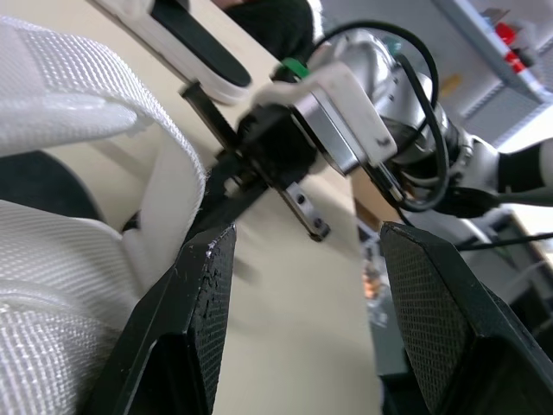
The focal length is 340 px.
Depth to the spot at (524, 175), please. (in metres)
=> 0.300 metres
I want to know how far the spot at (326, 226) is from the camera. (in metres)
=> 0.211 metres
depth of the spot at (100, 297)
(in metres)
=> 0.087 metres
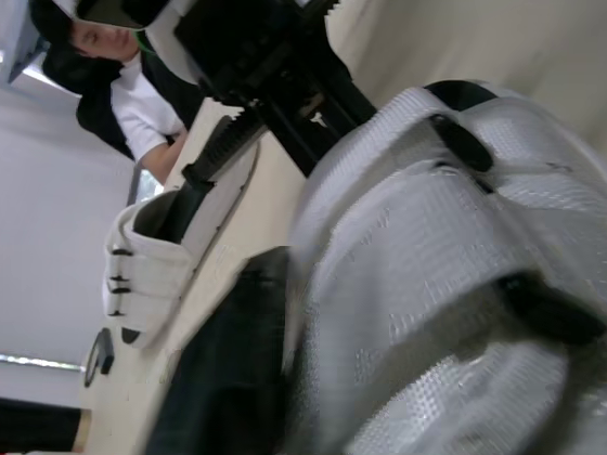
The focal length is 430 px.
Depth to the spot at (282, 125), please. (in metres)
=> 0.139 metres
I want to know how far the person at pixel (152, 120) is from the camera. (in metres)
=> 1.134 metres
depth of the spot at (461, 360)
(in metres)
=> 0.057 metres
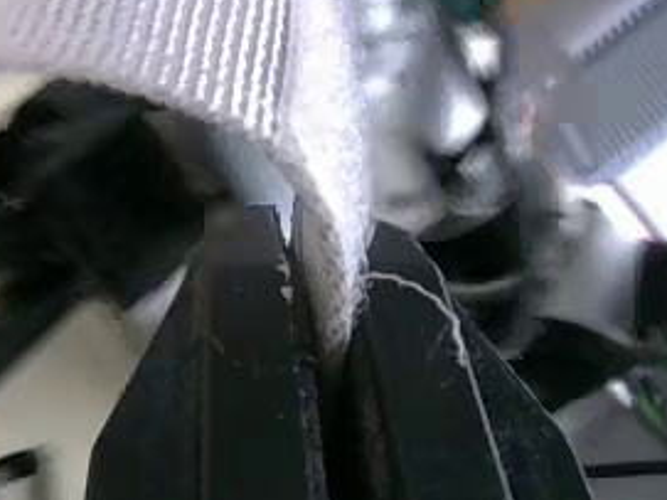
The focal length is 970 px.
Depth to the spot at (296, 168), please. (in metres)
=> 0.073 metres
I want to know how far the spot at (25, 318) is from the camera. (in metres)
=> 0.197 metres
depth of the spot at (158, 264)
(in metres)
=> 0.201 metres
